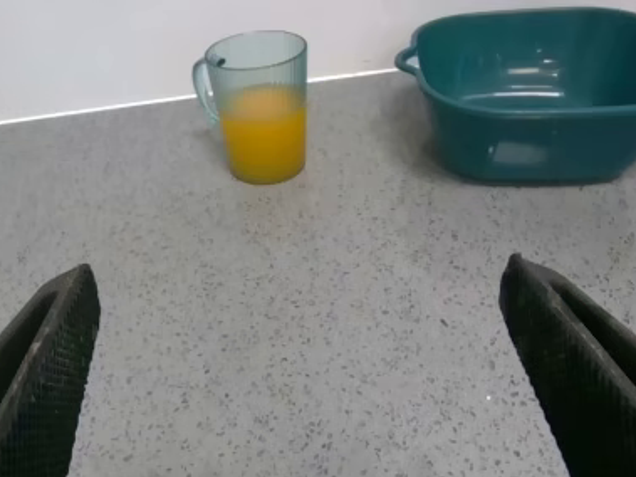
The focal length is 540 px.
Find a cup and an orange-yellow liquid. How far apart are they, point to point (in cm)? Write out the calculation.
Cup: at (254, 51), depth: about 47.6 cm
Orange-yellow liquid: at (264, 116), depth: about 44.2 cm
Difference across the image: about 7.0 cm
Depth difference = 47.6 - 44.2 = 3.4 cm
Total distance = sqrt(difference across the image^2 + depth difference^2) = sqrt(7.0^2 + 3.4^2) = 7.8 cm
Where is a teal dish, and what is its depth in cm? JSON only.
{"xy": [559, 86], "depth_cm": 52.6}
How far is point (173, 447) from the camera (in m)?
0.306
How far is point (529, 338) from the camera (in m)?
0.110
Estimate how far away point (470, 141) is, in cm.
41.5
